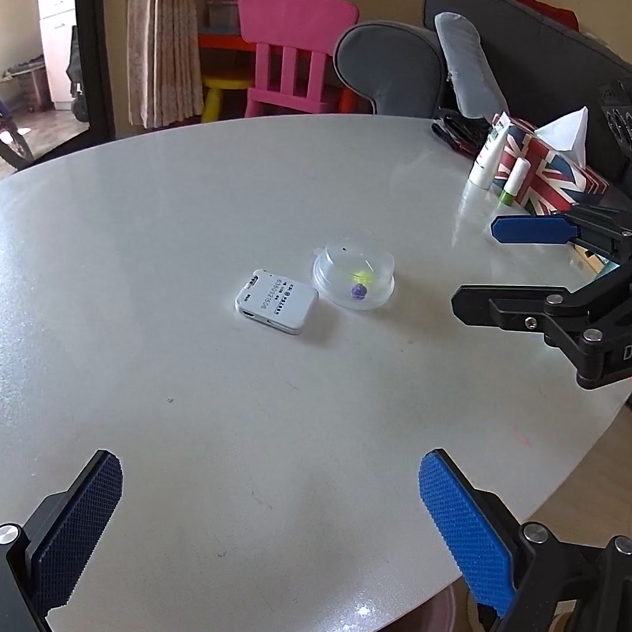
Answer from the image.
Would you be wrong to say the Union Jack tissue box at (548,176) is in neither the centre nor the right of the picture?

yes

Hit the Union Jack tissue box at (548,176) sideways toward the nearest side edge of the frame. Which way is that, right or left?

right

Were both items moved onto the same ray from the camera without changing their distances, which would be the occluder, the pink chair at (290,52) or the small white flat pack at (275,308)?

the small white flat pack

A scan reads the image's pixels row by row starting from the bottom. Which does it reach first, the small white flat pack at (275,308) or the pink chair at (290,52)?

the small white flat pack

